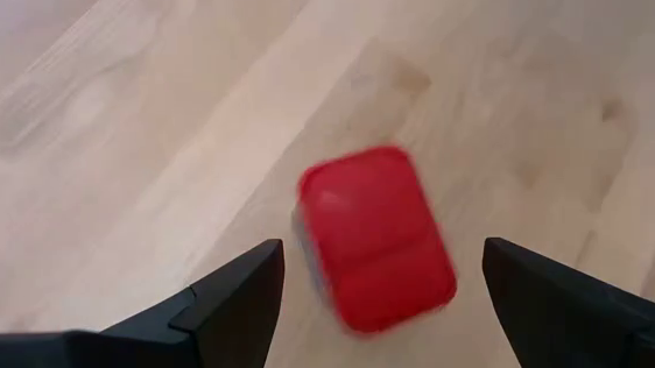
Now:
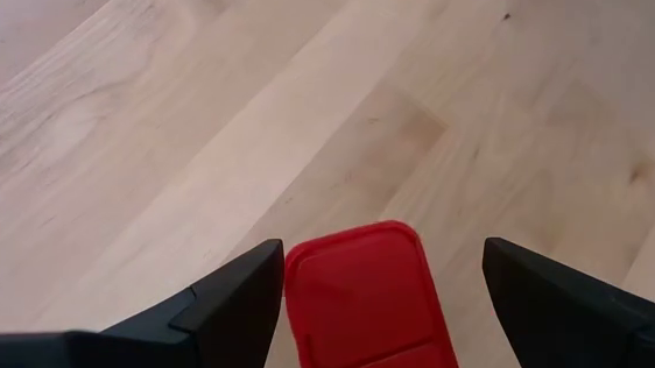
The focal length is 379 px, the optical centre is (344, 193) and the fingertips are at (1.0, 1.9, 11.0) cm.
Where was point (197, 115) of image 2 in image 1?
[205, 82]
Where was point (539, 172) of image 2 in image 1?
[518, 114]
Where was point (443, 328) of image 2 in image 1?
[436, 232]
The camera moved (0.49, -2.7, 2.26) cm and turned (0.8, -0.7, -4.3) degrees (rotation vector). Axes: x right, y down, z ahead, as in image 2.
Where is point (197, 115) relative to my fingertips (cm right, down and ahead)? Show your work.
Match in image 1: (205, 82)
Lens distortion: small
Without the rotation = (205, 82) rotated by (-0.8, 0.7, 4.3) degrees = (219, 78)
Disparity in y = 78 - 115 = -37 px
Pixels from centre = 78 - 193 = -115 px
Depth = (focal length * move down - pixels from centre * move ahead) / disparity = (379 * (-2.7) - (-115) * 2.26) / (-37) = (-1023.3 - (-259.9)) / (-37) = -763.4 / (-37) = 20.6 cm
Right of the camera = (x - centre x) * depth / focal length = (197 - 344) * 20.6 / 379 = -8.0 cm
Down from the camera = (y - centre y) * depth / focal length = (115 - 193) * 20.6 / 379 = -4.2 cm
From the fingertips = (right, down, depth) - fingertips = (-8.0, -4.2, 20.6) - (1.0, 1.9, 11.0) = (-9.0, -6.1, 9.6) cm
Between the fingers? no
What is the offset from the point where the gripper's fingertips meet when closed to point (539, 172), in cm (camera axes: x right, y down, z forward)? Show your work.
Match in image 1: (518, 114)
Lens distortion: small
Without the rotation = (518, 114) rotated by (-0.8, 0.7, 4.3) degrees = (528, 133)
Disparity in y = 133 - 172 = -39 px
Pixels from centre = 133 - 193 = -60 px
Depth = (focal length * move down - pixels from centre * move ahead) / disparity = (379 * (-2.7) - (-60) * 2.26) / (-39) = (-1023.3 - (-135.6)) / (-39) = -887.7 / (-39) = 22.8 cm
Right of the camera = (x - centre x) * depth / focal length = (539 - 344) * 22.8 / 379 = 11.7 cm
Down from the camera = (y - centre y) * depth / focal length = (172 - 193) * 22.8 / 379 = -1.3 cm
From the fingertips = (right, down, depth) - fingertips = (11.7, -1.3, 22.8) - (1.0, 1.9, 11.0) = (10.7, -3.2, 11.8) cm
Between the fingers? no
